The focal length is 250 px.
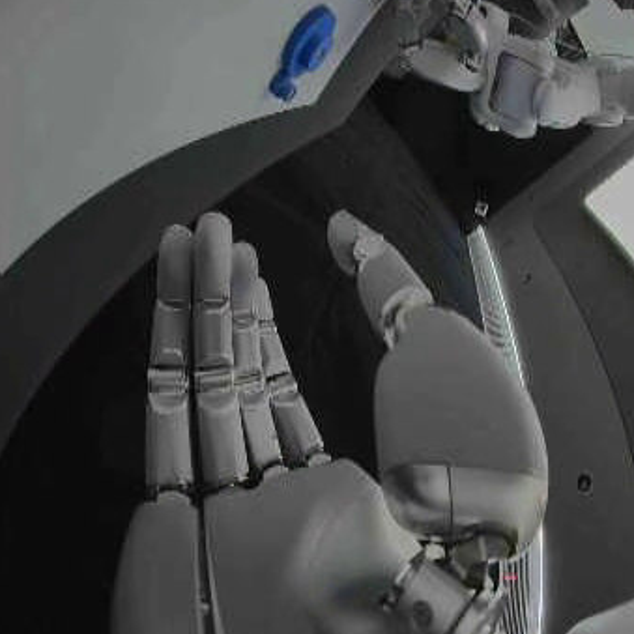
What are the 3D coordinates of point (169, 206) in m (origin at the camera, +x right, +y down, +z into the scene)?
(-0.139, -0.082, 0.204)

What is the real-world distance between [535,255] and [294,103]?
74.48 inches

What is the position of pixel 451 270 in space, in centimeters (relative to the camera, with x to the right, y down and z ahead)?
(84.6, -23.8, 143.0)

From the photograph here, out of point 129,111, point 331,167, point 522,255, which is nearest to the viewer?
point 129,111

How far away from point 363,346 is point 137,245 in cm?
68.4

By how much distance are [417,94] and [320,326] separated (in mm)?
1700

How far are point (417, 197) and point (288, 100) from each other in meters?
1.527

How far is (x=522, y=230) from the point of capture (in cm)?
150.4

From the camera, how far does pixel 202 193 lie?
0.249 meters

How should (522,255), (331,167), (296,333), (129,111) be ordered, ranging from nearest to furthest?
(129,111)
(296,333)
(331,167)
(522,255)

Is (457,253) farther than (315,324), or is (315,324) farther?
(457,253)

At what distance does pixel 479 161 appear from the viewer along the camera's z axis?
5.311 ft

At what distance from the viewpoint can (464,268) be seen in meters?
1.622

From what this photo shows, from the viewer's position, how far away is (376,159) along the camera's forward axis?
129.6cm

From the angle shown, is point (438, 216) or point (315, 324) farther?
point (438, 216)

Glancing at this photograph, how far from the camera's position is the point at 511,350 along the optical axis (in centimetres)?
124.0

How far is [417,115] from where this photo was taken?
5.149ft

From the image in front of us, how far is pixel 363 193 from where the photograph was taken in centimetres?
109.0

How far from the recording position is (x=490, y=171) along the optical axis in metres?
1.626

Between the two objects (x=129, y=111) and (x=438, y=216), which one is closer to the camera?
(x=129, y=111)

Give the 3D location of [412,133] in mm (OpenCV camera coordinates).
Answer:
(734, -1155, 1676)

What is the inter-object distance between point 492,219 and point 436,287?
127.7cm

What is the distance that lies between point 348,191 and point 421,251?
50.3 cm
